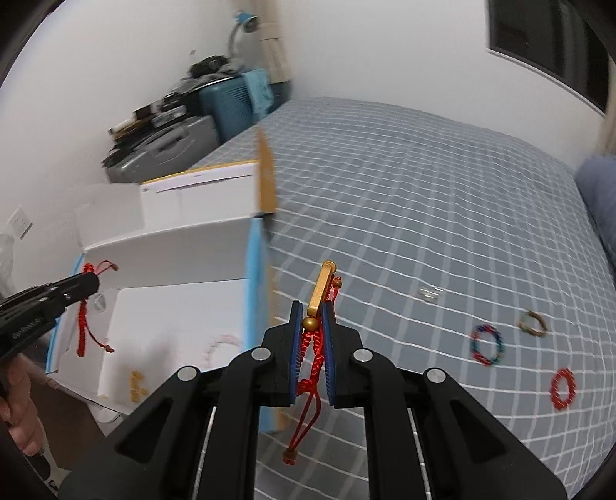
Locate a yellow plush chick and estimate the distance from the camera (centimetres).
No yellow plush chick in view, so I can't say.
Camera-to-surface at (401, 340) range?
Estimated at 27.5 cm.
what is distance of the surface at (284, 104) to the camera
101.7 cm, roughly.
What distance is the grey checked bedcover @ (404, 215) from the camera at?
Maybe 45.6 cm.
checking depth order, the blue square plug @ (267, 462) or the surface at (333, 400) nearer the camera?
I don't see any blue square plug in this image.
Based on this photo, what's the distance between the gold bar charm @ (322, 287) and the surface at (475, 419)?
About 9.7 cm.
